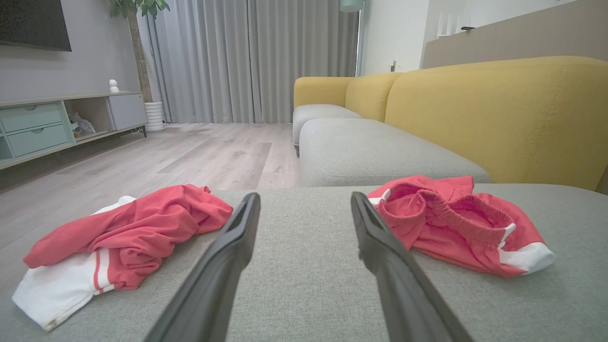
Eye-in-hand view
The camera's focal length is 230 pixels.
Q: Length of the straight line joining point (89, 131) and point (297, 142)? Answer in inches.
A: Approximately 73.6 inches
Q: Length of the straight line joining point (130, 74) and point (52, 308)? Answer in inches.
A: Approximately 138.0 inches
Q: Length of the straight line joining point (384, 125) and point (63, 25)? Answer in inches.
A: Approximately 106.7 inches
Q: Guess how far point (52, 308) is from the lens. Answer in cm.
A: Approximately 20.4 centimetres
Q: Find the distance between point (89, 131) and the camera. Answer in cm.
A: Approximately 200.8 centimetres
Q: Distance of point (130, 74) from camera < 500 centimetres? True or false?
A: True
